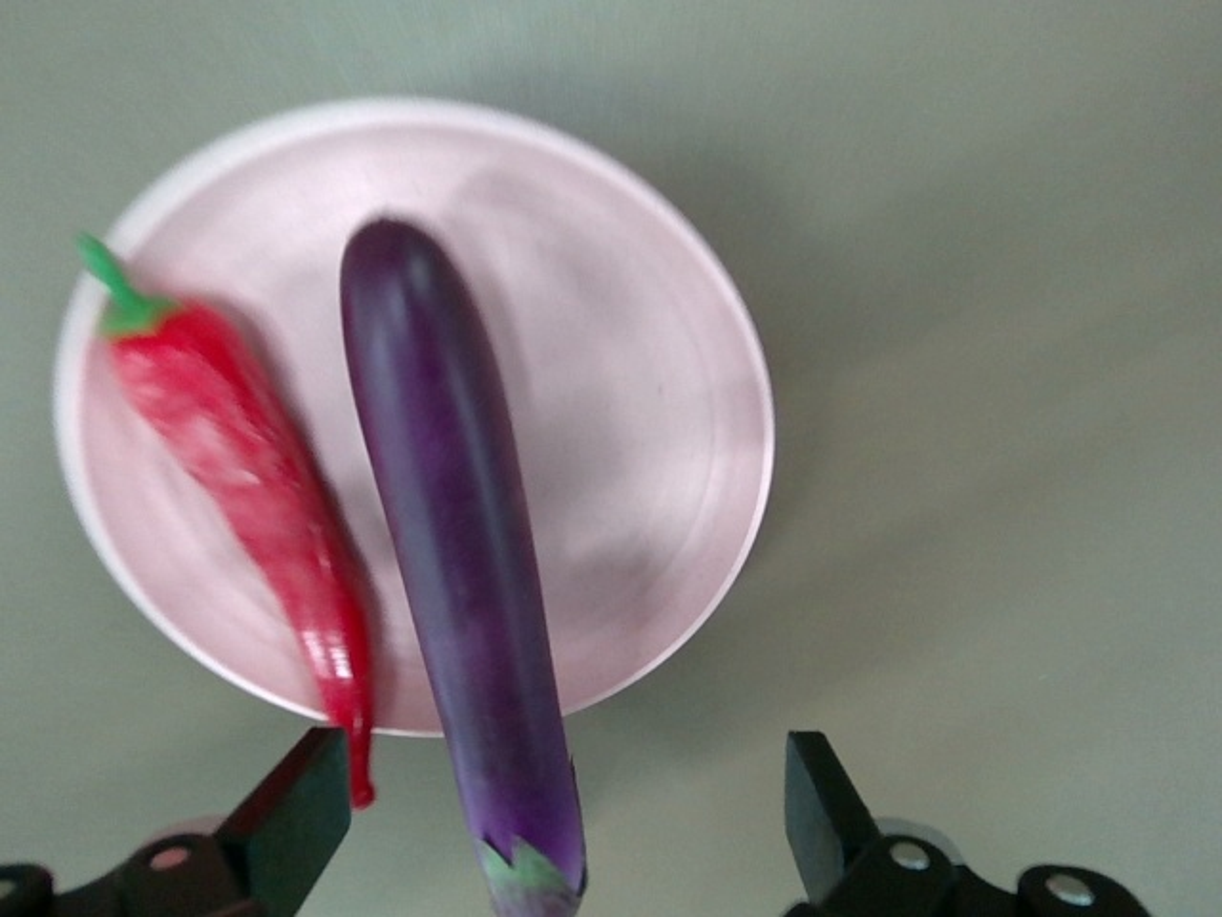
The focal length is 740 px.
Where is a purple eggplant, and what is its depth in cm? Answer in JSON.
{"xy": [422, 363], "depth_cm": 15.8}
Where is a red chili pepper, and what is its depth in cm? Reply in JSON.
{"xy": [184, 363], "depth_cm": 18.3}
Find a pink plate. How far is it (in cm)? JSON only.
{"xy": [621, 333], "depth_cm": 22.2}
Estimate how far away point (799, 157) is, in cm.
21.5
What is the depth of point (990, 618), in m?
0.300
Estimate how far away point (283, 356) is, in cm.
21.3
